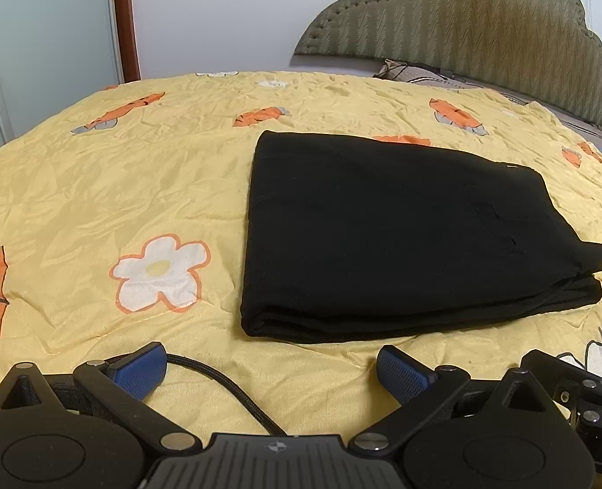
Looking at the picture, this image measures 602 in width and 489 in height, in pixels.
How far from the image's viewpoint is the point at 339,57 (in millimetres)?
1241

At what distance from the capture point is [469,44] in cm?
112.8

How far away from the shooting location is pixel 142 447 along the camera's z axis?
5.5cm

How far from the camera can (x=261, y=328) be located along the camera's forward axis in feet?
0.469

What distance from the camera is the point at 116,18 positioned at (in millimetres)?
1023

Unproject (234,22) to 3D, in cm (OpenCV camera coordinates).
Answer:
(-25.7, -94.7, 114.7)

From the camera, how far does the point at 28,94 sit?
0.635 meters

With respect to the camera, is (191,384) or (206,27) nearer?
(191,384)

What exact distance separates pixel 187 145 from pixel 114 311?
226mm

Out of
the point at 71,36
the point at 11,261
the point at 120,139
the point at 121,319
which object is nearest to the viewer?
the point at 121,319

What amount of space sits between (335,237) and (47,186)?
293 millimetres

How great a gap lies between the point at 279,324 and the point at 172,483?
10.3 cm

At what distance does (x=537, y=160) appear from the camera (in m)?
0.389

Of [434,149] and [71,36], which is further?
[71,36]

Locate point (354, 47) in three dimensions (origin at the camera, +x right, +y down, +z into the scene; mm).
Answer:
(234, -820, 1188)

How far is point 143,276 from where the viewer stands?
17.8cm

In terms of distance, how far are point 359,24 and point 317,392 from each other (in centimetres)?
140.7

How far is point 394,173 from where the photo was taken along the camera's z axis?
0.255m

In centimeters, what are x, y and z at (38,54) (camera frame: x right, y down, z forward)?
(-77.0, -60.6, 63.3)

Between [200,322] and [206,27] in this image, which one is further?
[206,27]

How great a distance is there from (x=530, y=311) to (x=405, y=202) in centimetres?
11.3

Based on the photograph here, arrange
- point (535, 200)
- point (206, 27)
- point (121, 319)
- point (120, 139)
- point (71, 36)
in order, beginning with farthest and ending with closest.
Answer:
point (206, 27) > point (71, 36) > point (120, 139) > point (535, 200) > point (121, 319)

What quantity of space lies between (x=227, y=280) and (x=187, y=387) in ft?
0.220
